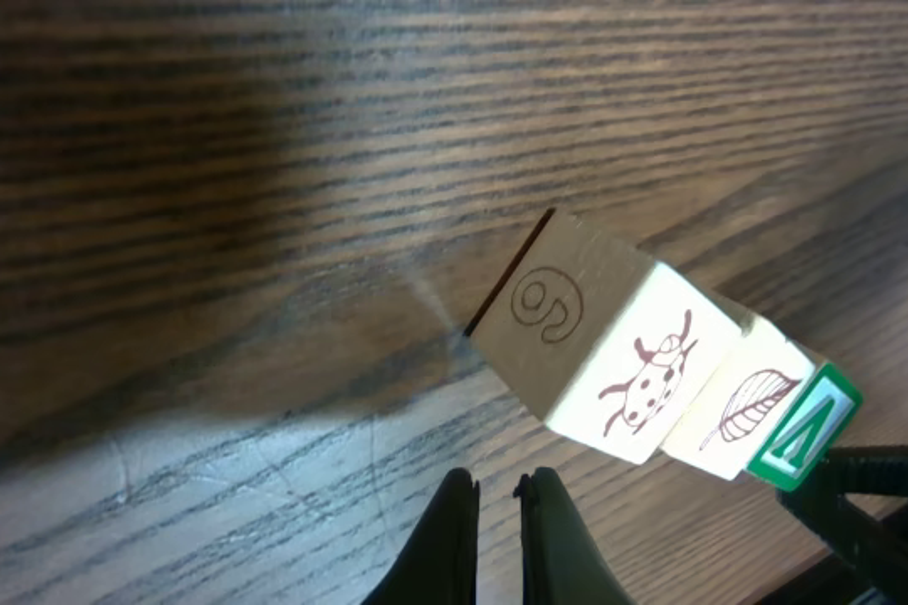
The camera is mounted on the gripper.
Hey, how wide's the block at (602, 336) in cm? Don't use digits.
four centimetres

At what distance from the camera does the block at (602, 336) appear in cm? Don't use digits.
eight centimetres

